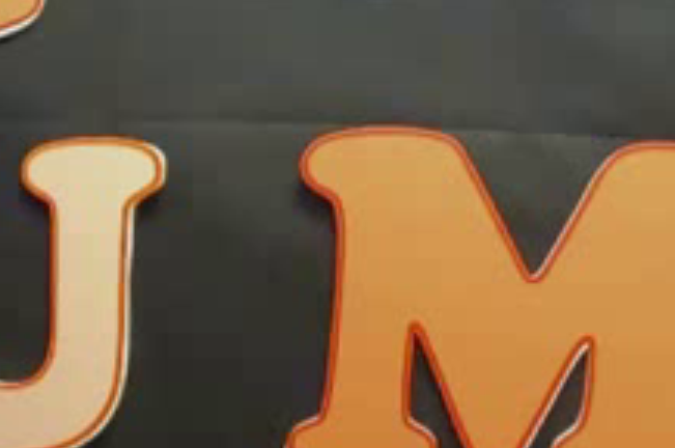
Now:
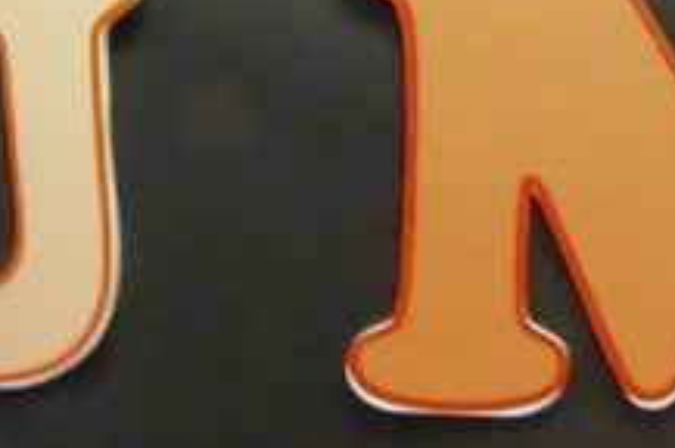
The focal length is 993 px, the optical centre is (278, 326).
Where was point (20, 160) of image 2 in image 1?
[57, 295]
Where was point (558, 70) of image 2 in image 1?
[436, 252]
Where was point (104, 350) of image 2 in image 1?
[104, 436]
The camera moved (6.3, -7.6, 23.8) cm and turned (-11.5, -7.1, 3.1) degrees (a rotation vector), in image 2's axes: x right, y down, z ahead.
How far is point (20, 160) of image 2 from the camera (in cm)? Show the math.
Match in image 1: (57, 295)
Lens distortion: too large to triangulate
Depth by eye ≈ 58.1 cm
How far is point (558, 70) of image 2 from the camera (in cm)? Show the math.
Match in image 1: (436, 252)
Lens distortion: too large to triangulate
Depth by eye ≈ 46.7 cm
